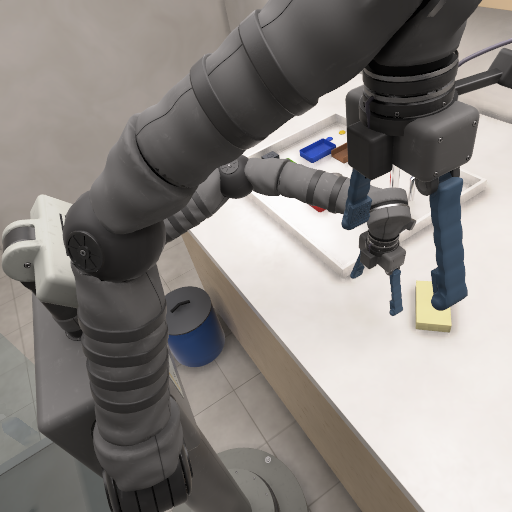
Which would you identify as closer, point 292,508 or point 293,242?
point 293,242

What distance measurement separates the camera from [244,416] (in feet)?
6.182

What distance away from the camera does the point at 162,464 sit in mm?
519

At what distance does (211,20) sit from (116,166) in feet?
10.723

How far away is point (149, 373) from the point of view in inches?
18.27

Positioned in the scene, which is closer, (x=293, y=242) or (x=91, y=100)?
(x=293, y=242)

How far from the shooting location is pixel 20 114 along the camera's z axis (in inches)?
110.15

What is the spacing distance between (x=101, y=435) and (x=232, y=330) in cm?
168.7

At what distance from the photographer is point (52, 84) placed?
110.28 inches

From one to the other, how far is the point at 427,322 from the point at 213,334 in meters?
1.224

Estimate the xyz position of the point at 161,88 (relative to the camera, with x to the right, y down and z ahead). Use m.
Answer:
(-0.735, -1.303, 3.193)

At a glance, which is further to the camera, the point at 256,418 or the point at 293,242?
the point at 256,418

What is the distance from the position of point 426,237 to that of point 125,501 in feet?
3.525

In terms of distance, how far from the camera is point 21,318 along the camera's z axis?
2620mm

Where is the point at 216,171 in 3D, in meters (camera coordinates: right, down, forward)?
(-0.085, -0.181, 0.879)

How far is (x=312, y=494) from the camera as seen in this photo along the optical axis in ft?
5.277

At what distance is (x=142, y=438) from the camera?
1.635ft

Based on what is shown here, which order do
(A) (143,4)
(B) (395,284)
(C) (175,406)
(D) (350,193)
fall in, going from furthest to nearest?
(A) (143,4) > (B) (395,284) > (C) (175,406) > (D) (350,193)

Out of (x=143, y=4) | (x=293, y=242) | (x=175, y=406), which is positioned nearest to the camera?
(x=175, y=406)

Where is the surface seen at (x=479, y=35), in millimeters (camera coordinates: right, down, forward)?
(847, -835, 1554)

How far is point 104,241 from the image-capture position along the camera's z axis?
372 millimetres

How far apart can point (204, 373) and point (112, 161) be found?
1.871 meters

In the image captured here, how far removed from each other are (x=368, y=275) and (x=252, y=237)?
42.0 cm
